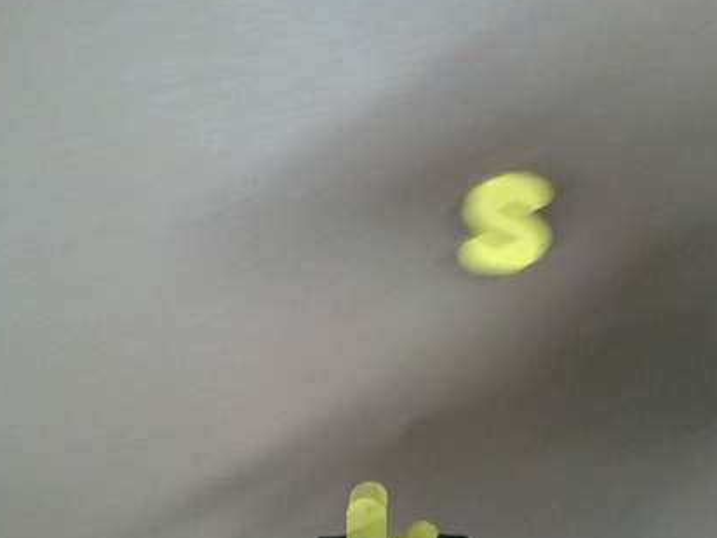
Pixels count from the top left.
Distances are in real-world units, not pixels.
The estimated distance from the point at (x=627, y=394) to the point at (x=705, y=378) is two centimetres.
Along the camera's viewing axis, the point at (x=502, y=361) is nineteen centimetres out.
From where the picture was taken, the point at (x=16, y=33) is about eighteen centimetres away.
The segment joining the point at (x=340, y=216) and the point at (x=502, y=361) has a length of six centimetres.
